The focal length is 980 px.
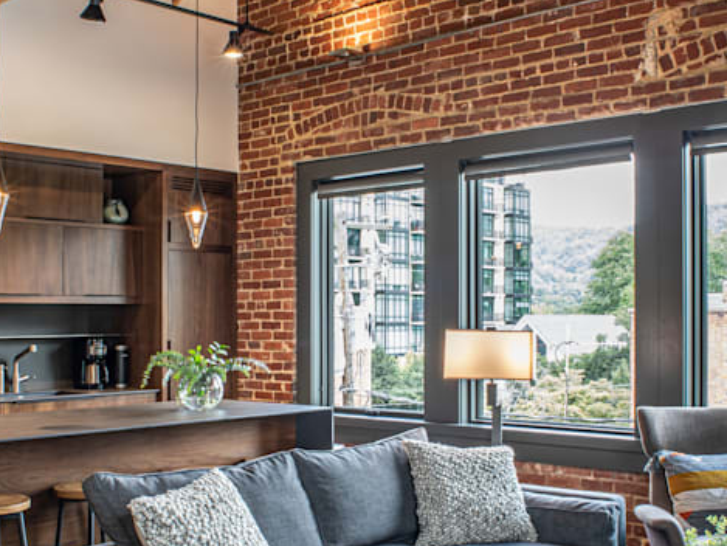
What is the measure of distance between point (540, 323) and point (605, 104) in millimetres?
1356

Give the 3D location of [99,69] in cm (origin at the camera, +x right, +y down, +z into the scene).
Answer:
(-183, -141, 706)

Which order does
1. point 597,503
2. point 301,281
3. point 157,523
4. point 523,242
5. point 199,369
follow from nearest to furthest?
point 157,523, point 597,503, point 199,369, point 523,242, point 301,281

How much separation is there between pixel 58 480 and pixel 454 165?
304 centimetres

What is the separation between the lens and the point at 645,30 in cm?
530

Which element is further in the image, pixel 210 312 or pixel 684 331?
pixel 210 312

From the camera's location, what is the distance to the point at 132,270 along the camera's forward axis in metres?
7.37

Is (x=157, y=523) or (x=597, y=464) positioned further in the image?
(x=597, y=464)

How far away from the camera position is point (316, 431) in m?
5.50

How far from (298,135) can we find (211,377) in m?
2.73

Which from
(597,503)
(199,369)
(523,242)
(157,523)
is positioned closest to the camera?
(157,523)

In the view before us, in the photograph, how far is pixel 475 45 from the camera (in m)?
6.10

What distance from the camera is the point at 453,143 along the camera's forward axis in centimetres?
620

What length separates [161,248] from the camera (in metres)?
7.22

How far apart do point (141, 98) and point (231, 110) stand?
2.47 feet

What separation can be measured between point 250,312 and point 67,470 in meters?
3.06

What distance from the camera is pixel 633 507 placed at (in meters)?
5.23

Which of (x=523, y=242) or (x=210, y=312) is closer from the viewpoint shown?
(x=523, y=242)

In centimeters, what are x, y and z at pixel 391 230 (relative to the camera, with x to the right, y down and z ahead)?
(20, -29, 677)

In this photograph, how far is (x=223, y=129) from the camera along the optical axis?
7.67 metres

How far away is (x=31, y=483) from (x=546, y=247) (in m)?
3.17

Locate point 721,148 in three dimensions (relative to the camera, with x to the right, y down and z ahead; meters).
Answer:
(1.90, -0.66, 5.14)

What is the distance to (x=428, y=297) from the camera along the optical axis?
634cm
